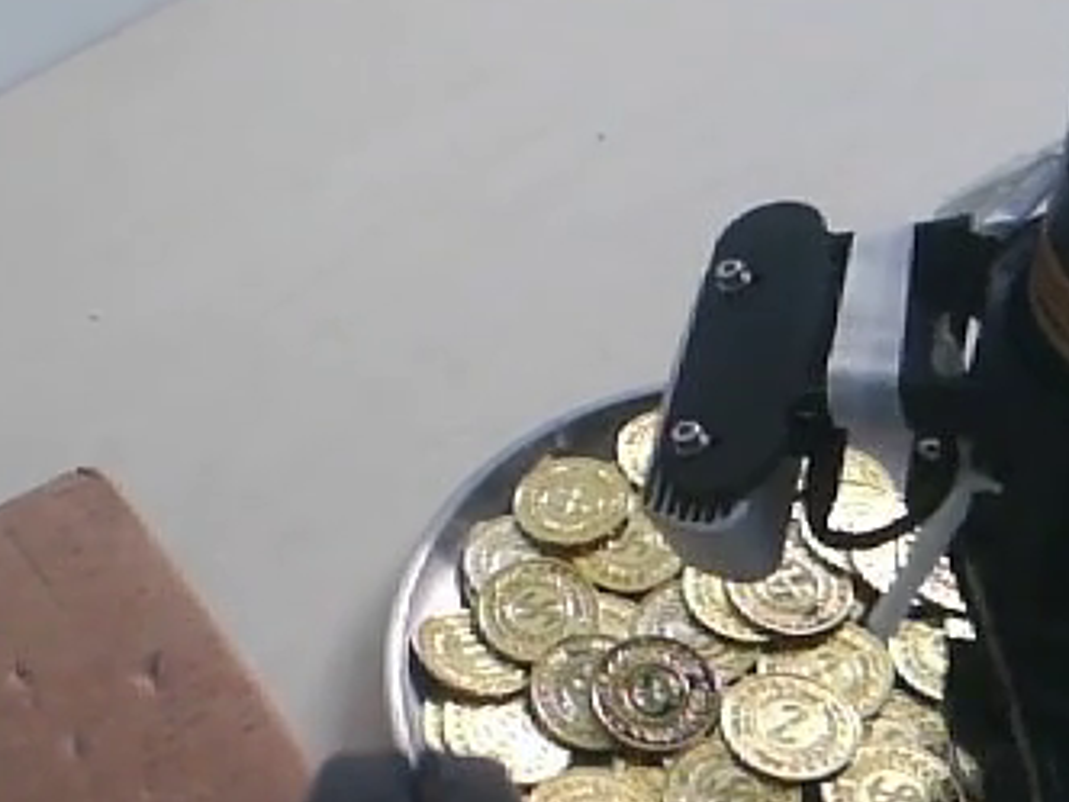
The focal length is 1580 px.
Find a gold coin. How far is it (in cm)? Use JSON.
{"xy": [787, 726], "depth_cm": 41.2}
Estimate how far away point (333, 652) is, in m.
0.453
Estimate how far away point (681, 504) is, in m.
0.342
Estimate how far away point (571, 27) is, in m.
0.674
